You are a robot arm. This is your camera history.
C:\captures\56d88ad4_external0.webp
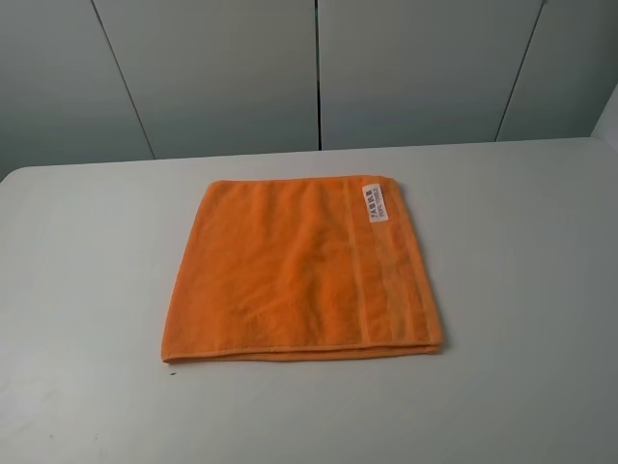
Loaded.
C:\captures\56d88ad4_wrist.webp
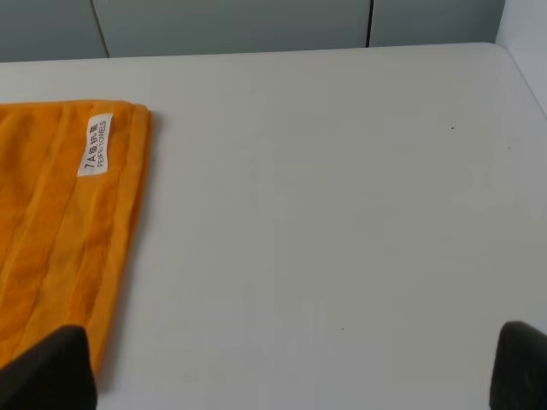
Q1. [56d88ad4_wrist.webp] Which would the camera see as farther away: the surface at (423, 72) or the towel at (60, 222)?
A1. the surface at (423, 72)

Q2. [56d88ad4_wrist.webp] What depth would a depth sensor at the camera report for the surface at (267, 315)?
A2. 0.401 metres

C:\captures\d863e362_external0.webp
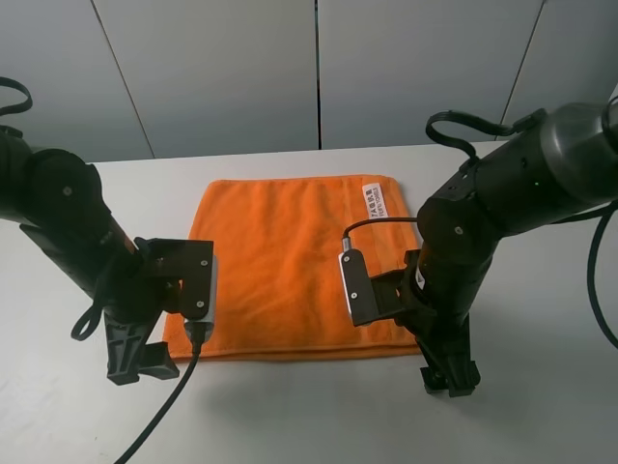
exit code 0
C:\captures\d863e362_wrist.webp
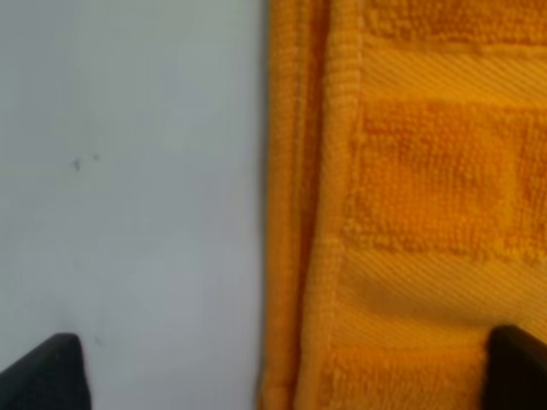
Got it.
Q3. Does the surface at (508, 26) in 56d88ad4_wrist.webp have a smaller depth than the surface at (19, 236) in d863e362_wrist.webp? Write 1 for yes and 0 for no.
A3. 0

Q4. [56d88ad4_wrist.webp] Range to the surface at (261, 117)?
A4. 0.541 metres

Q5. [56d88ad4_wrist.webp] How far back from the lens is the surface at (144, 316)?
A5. 0.400 metres

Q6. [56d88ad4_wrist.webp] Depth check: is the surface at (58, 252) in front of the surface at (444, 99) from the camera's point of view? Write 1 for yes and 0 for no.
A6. 1

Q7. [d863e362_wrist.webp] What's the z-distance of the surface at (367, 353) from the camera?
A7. 0.112 metres

